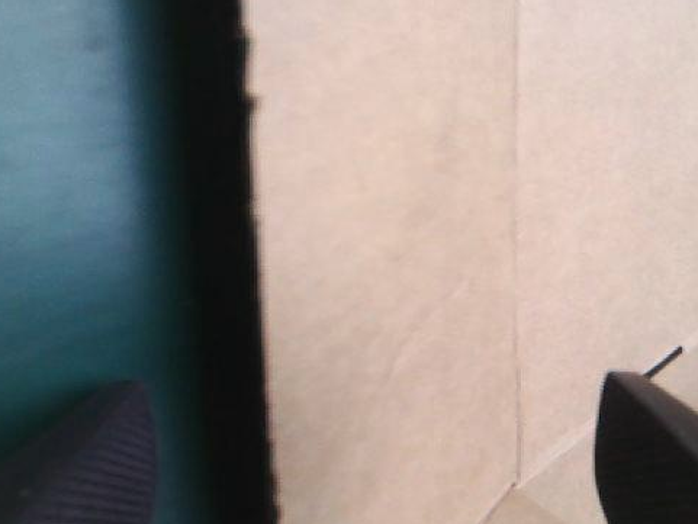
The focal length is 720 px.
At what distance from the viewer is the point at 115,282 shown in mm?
125

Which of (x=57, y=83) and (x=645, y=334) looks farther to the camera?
(x=645, y=334)

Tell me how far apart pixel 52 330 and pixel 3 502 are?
0.042 m

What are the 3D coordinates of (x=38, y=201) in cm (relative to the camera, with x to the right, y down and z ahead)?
(-4.8, -1.0, 11.4)

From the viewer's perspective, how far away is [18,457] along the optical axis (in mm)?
92

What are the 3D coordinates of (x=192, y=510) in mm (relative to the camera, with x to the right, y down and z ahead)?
(-30, 48, 143)

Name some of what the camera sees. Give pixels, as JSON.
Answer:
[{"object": "box", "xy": [389, 218]}]

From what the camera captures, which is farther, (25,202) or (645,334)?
(645,334)

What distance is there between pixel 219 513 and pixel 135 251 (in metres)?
0.058

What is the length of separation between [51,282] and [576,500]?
0.205 meters

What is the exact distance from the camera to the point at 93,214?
12.0cm

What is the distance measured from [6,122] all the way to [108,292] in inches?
1.25

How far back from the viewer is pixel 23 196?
0.369 feet

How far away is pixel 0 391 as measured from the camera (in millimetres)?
115

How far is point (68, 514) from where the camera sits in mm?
91

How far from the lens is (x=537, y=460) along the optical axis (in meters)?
0.232

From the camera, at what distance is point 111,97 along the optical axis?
119mm
